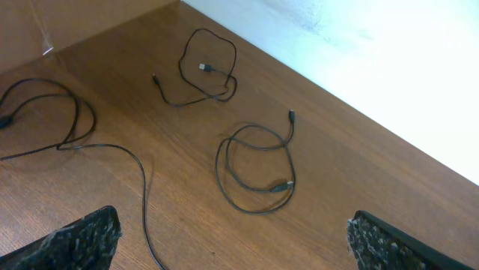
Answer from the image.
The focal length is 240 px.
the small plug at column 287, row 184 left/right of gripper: Right
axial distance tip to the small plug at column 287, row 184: 0.31 m
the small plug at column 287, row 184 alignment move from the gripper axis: Right: 0.09 m, down: 0.22 m
